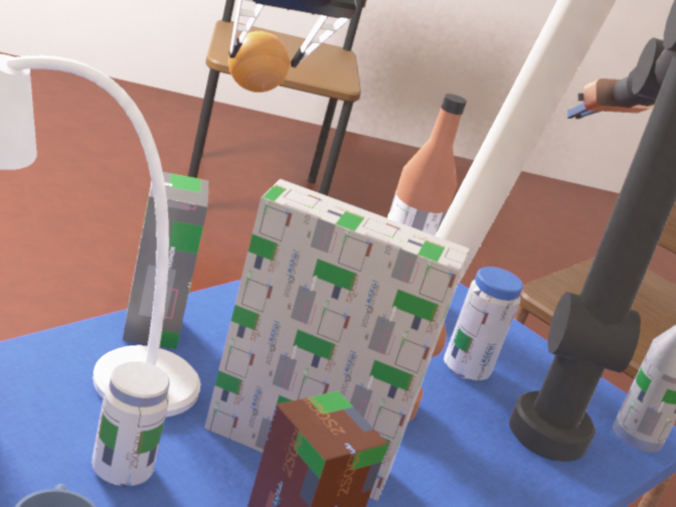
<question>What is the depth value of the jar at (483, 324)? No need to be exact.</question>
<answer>130 centimeters</answer>
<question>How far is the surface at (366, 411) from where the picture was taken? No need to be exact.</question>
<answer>105 centimeters</answer>
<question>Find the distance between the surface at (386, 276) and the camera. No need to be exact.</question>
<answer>98 centimeters</answer>
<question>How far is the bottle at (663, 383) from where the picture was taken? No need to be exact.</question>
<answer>126 centimeters</answer>
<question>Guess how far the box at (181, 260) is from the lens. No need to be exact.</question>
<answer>118 centimeters</answer>
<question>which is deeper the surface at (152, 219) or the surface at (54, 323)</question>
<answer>the surface at (54, 323)</answer>
